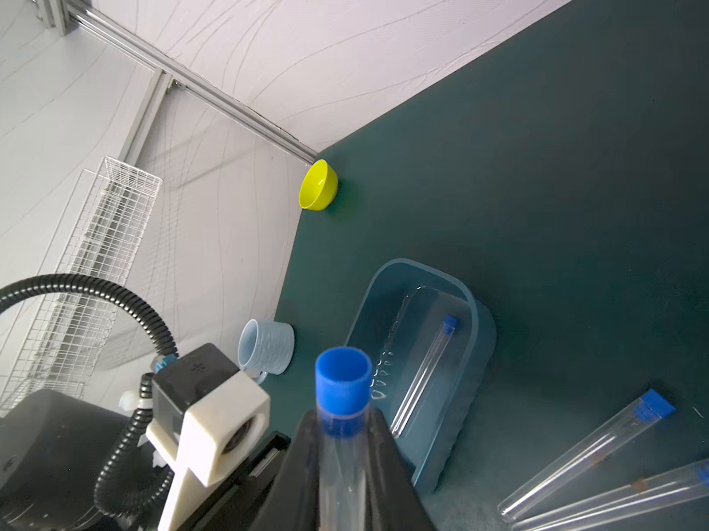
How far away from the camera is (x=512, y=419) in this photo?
0.298m

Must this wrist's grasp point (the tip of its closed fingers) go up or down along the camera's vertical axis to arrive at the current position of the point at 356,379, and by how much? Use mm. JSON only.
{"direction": "up", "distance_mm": 22}

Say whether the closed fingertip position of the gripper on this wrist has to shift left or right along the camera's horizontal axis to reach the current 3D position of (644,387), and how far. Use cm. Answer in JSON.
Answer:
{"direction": "right", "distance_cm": 22.4}

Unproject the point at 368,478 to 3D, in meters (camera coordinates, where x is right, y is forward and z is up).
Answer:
(0.003, 0.077, -0.051)

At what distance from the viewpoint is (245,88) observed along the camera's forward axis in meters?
0.669

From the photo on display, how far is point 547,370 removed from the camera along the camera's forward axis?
0.948 feet

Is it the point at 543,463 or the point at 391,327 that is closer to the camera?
the point at 543,463

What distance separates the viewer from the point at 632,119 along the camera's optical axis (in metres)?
0.300

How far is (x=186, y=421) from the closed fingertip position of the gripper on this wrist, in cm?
8.8

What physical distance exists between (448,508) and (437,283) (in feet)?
0.729

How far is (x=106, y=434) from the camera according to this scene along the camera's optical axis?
0.567 ft

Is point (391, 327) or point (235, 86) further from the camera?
point (235, 86)

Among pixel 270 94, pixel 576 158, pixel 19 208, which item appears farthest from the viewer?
pixel 270 94

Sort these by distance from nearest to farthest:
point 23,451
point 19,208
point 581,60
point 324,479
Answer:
point 324,479 < point 23,451 < point 581,60 < point 19,208

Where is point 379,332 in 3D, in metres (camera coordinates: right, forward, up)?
(0.036, 0.430, -0.088)

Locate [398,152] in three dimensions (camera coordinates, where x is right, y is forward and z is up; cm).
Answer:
(8.1, 56.0, 19.8)

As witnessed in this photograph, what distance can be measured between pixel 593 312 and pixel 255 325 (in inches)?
21.26

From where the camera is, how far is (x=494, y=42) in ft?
1.563

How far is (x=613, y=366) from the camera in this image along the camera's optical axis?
0.257 m

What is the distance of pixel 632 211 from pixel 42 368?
0.839 metres

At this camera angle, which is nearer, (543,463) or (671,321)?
(671,321)

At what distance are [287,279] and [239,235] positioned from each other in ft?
0.519

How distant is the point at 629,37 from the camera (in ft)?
1.063

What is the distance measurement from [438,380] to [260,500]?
0.835 ft

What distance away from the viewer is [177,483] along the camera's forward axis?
5.31 inches

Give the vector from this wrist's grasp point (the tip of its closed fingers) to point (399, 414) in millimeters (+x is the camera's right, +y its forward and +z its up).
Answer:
(61, 292, -128)

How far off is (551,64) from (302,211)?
57.8 cm
